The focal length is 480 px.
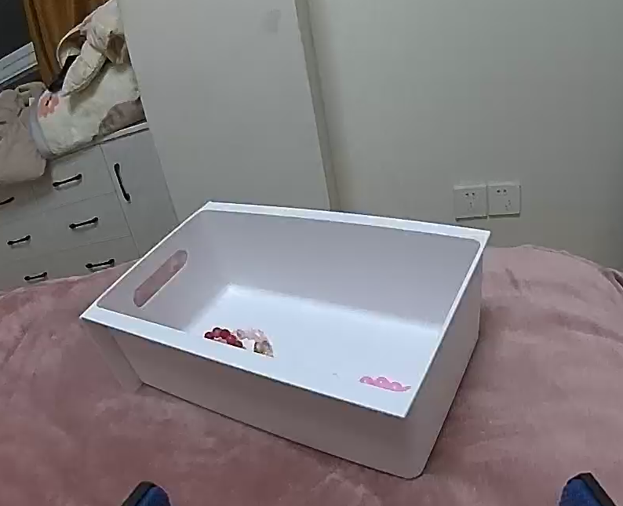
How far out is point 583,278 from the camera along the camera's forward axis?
43.3 centimetres

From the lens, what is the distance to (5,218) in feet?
5.30

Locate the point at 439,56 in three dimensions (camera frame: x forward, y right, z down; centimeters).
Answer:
(102.5, 27.8, -46.5)

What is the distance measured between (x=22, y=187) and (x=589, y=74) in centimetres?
180.1

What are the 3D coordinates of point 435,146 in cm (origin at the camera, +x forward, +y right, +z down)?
(114.2, 29.6, -26.9)

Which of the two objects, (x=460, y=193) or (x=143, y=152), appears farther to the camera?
(x=143, y=152)

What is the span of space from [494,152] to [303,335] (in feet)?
2.90

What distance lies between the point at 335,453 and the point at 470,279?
15.4cm

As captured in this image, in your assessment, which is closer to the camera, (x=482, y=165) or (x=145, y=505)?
(x=145, y=505)

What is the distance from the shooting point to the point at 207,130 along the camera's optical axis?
1052 millimetres

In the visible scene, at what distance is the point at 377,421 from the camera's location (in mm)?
265

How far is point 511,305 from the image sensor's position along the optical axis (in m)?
0.41

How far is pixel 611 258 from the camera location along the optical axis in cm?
120.5

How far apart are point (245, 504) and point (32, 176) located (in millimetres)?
1561

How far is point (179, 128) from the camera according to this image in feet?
3.47

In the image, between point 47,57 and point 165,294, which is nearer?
point 165,294

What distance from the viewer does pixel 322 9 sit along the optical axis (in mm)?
1000
